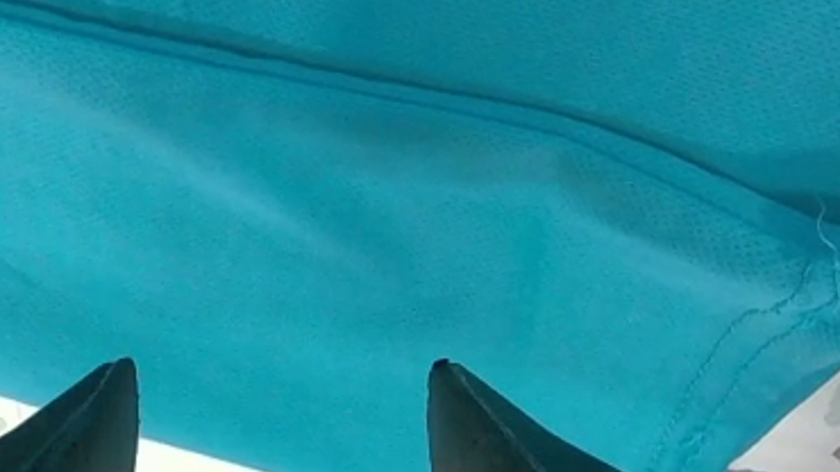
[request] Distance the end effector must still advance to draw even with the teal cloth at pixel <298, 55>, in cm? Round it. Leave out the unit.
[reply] 6
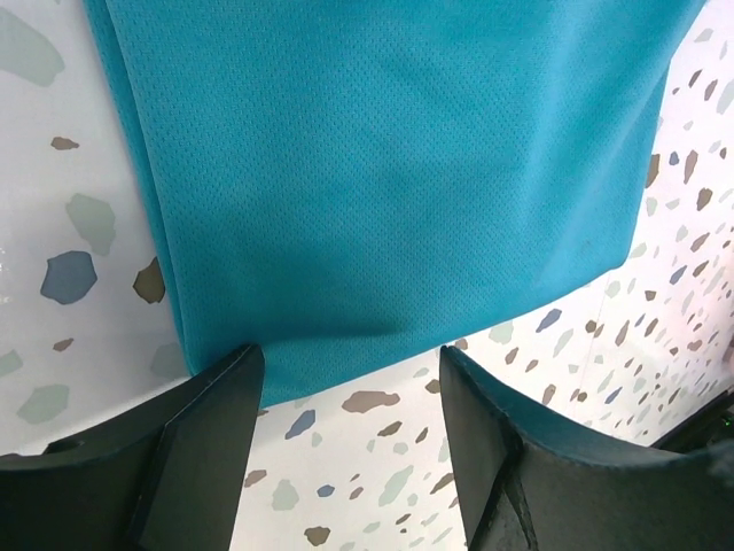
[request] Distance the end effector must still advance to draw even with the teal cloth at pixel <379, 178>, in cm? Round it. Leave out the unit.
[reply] 3
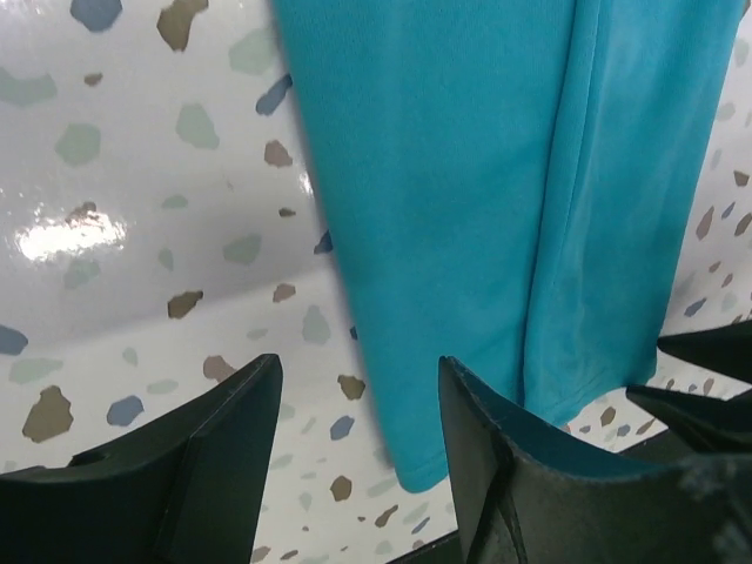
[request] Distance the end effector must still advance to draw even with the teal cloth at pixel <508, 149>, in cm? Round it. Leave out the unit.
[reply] 9
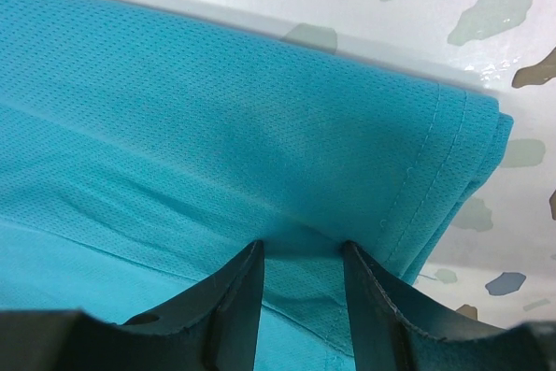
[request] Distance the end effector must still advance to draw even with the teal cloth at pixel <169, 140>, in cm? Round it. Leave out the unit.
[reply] 2
